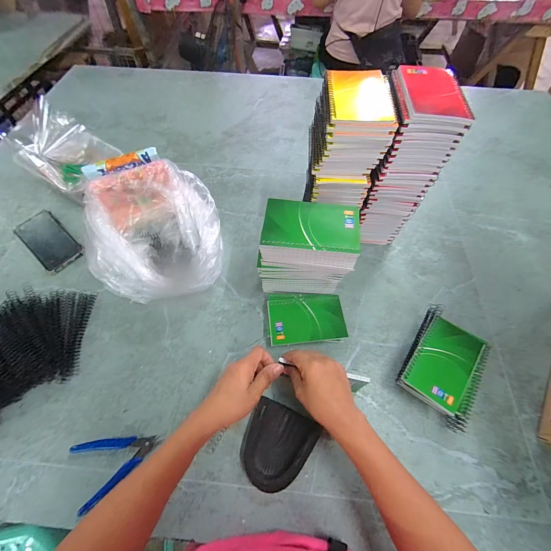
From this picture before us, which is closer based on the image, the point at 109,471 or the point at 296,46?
the point at 109,471

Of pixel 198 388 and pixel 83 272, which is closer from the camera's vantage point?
pixel 198 388

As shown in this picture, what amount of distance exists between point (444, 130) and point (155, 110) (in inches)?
33.98

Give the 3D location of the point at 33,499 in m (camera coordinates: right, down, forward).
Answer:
(-0.344, 0.318, 0.401)

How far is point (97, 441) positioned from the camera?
1.405ft

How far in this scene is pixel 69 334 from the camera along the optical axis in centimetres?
49.6

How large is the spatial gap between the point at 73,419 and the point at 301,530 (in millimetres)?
379

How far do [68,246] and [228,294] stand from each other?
368mm

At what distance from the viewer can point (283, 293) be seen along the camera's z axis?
0.526m

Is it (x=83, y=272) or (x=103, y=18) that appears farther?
(x=103, y=18)

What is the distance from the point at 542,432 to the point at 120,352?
0.692m

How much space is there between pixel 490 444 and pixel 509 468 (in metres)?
0.033

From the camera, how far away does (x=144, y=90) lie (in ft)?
3.149

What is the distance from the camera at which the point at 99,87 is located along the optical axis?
95.6 centimetres

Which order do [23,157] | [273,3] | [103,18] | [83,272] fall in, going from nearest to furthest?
1. [83,272]
2. [23,157]
3. [273,3]
4. [103,18]

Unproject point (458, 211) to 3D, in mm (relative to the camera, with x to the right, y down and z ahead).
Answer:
(435, -153, 657)

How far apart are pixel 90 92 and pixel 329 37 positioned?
1.182 metres

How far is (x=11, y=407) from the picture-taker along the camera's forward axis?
1.471ft

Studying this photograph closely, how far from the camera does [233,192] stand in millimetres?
693

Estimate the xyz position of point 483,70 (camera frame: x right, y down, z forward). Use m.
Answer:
(1.435, -1.417, 1.887)

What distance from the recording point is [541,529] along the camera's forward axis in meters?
0.378

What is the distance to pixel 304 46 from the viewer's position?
1.928 m

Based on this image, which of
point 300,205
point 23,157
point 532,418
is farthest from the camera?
point 23,157
